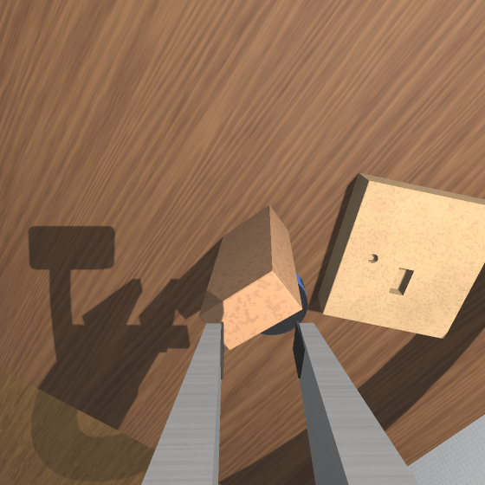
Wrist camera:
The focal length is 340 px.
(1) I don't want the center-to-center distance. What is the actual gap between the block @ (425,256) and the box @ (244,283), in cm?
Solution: 5.7
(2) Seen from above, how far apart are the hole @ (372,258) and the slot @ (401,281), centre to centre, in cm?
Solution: 4.3
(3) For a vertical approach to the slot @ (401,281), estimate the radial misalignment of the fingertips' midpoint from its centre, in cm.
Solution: 17.8
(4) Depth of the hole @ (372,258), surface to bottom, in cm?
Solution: 0.8
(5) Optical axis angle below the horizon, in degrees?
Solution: 67
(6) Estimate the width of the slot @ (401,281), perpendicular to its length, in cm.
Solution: 1.6
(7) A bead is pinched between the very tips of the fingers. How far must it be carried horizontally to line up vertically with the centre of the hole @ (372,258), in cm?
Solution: 13.5
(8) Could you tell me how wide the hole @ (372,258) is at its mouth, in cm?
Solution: 1.0
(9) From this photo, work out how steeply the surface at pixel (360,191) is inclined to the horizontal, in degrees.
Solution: 89
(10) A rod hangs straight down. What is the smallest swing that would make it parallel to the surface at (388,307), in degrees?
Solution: 90
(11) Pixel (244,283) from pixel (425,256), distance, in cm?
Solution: 21.7
